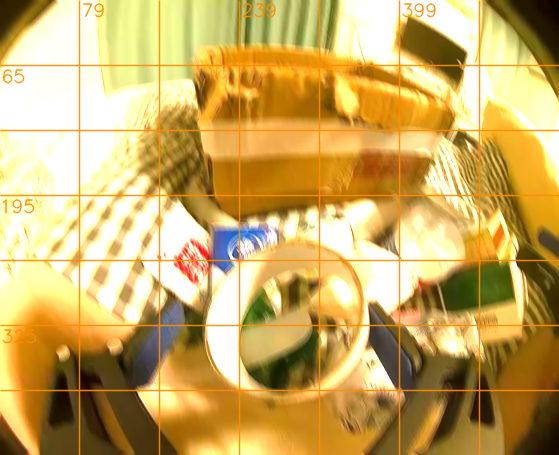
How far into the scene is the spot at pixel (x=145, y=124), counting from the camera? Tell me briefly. The spot at pixel (x=145, y=124) sits 276 mm from the camera.
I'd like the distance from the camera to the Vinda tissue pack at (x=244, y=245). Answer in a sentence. The estimated depth of the Vinda tissue pack at (x=244, y=245) from the camera is 161 mm.
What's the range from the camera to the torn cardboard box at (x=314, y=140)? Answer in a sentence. The estimated depth of the torn cardboard box at (x=314, y=140) from the camera is 142 mm.
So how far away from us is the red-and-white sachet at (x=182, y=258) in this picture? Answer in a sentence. The distance from the camera to the red-and-white sachet at (x=182, y=258) is 142 mm.
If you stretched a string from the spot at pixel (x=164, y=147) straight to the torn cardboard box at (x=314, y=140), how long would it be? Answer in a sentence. As the crow flies, the spot at pixel (x=164, y=147) to the torn cardboard box at (x=314, y=140) is 182 mm.
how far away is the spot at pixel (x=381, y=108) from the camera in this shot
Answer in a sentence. The camera is separated from the spot at pixel (x=381, y=108) by 123 mm.
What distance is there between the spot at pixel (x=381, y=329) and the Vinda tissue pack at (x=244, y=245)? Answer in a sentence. The segment joining the spot at pixel (x=381, y=329) and the Vinda tissue pack at (x=244, y=245) has a length of 111 mm.
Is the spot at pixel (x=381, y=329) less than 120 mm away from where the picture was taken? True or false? True
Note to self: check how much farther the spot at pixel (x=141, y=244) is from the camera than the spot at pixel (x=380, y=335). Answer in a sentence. The front-to-back separation from the spot at pixel (x=380, y=335) back to the spot at pixel (x=141, y=244) is 38 mm.
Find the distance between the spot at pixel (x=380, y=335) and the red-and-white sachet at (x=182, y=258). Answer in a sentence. The spot at pixel (x=380, y=335) and the red-and-white sachet at (x=182, y=258) sit about 130 mm from each other.
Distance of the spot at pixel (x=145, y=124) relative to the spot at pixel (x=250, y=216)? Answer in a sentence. Between the spot at pixel (x=250, y=216) and the spot at pixel (x=145, y=124), the distance is 262 mm.
